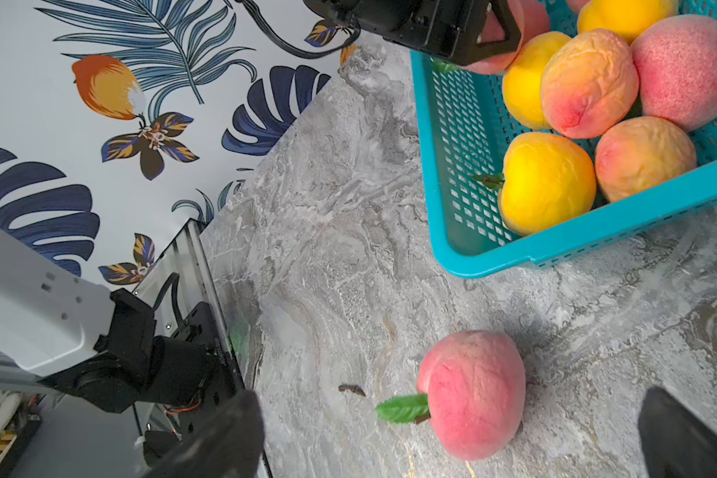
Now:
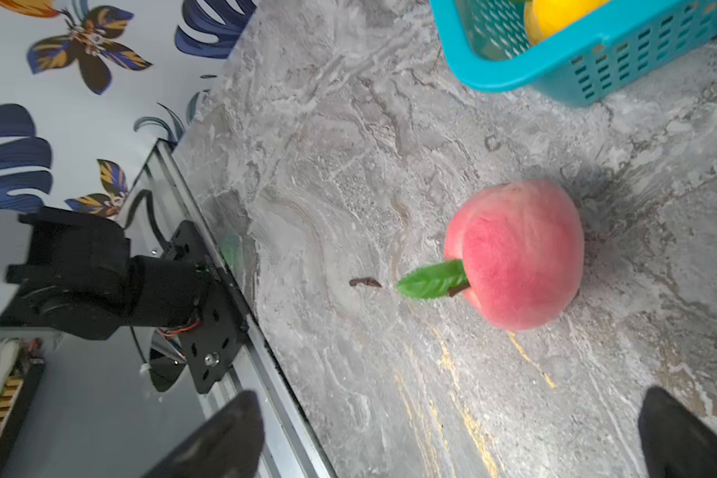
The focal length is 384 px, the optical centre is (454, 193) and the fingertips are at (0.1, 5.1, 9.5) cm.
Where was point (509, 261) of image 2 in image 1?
[460, 406]
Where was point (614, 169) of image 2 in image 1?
[558, 326]
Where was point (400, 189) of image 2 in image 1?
[392, 308]
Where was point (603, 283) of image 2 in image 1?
[542, 424]
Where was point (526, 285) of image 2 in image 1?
[471, 427]
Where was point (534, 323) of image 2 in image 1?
[479, 456]
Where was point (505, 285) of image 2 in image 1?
[455, 424]
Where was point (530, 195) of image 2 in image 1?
[483, 351]
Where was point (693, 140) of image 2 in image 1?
[617, 314]
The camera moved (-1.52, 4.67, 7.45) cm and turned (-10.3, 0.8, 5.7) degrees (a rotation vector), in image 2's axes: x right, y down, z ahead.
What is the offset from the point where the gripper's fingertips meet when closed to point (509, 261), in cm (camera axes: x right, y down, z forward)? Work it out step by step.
Same point in image 1: (460, 406)
Lens distortion: small, but non-square pixels can throw off triangulation
Depth: about 17.3 cm
Right of the camera: about 2.5 cm
Down from the camera: about 2.9 cm
From the fingertips = (right, down, depth) - fingertips = (2.5, 2.9, 17.3) - (0.1, 5.1, 9.5) = (2.4, -2.2, 7.8) cm
Between the fingers? no
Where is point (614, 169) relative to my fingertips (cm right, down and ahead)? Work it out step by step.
Same point in image 1: (558, 326)
Lens distortion: small, but non-square pixels can throw off triangulation
Depth: about 23.3 cm
Right of the camera = (x - centre x) * depth / focal length = (614 - 454) * 23.3 / 384 = 9.7 cm
Down from the camera = (y - centre y) * depth / focal length = (169 - 193) * 23.3 / 384 = -1.5 cm
From the fingertips = (right, down, depth) - fingertips = (9.7, -1.5, 23.3) - (0.1, 5.1, 9.5) = (9.6, -6.6, 13.8) cm
Between the fingers? no
